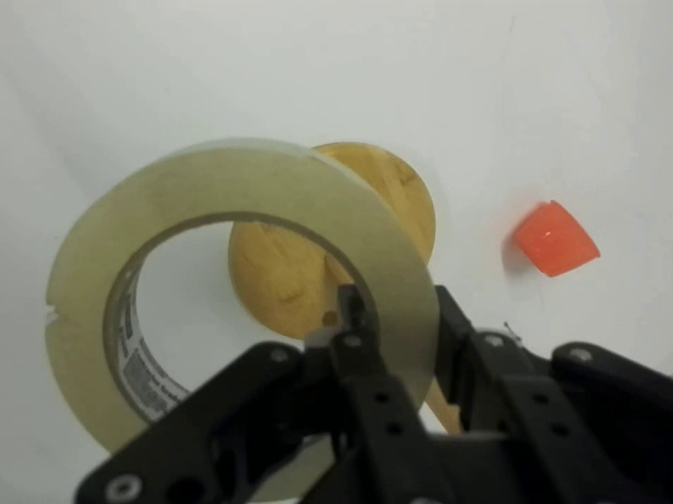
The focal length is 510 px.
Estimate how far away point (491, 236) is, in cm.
43.6
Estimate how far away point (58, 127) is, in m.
0.30
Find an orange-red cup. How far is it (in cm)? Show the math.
Position in the image: (555, 239)
Opposite edges: (530, 214), (576, 267)
Size in the image = √((576 − 530)² + (267 − 214)²) = 70 px
Real size ≈ 5.5 cm
Depth = focal length × real size / size in the image = 510 × 5.5 / 70 = 40.1 cm
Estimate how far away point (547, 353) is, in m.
0.53
